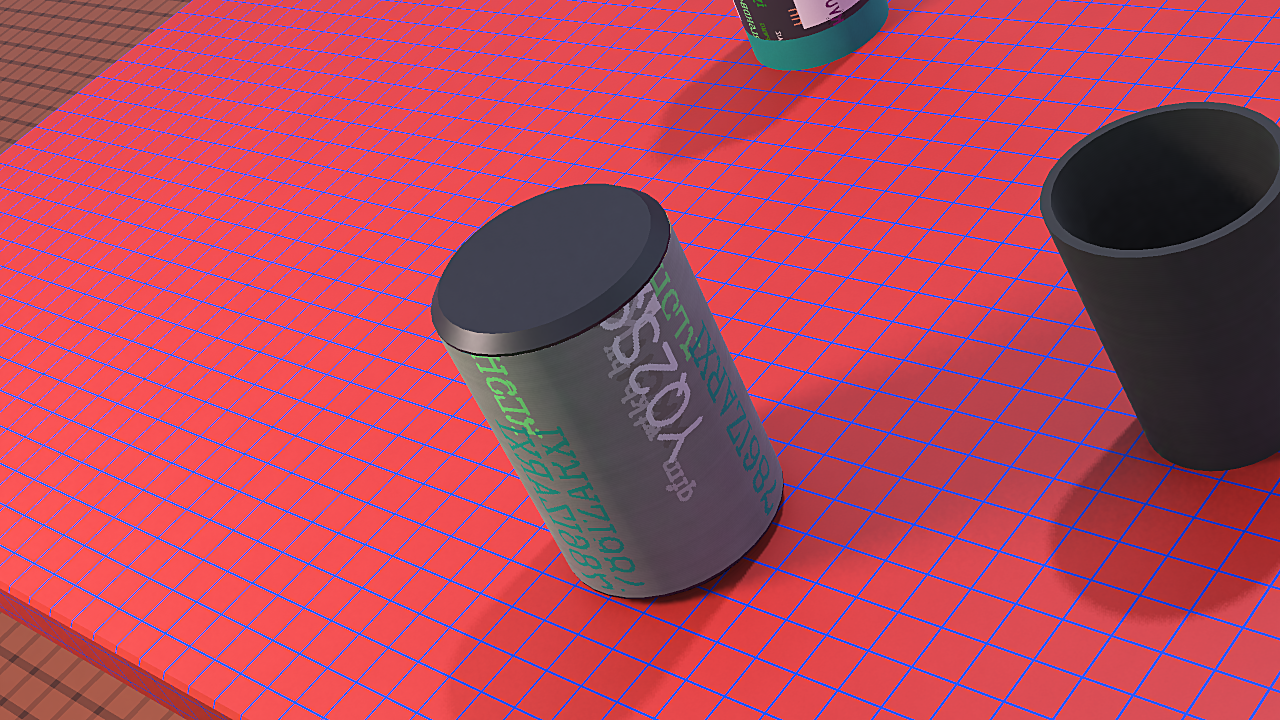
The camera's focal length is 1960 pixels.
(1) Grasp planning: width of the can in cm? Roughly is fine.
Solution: 7cm
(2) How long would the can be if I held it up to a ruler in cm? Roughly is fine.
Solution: 13cm
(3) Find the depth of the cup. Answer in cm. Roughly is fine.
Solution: 50cm
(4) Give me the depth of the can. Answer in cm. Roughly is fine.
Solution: 54cm
